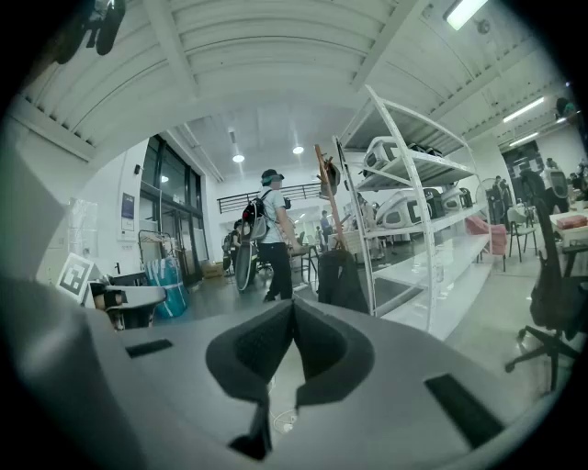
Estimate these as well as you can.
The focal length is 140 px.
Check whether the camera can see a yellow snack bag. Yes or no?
No

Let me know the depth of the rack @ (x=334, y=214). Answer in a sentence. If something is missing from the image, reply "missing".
The camera is 0.86 m from the rack @ (x=334, y=214).

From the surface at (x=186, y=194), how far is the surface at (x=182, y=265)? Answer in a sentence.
My estimate is 2.68 m.

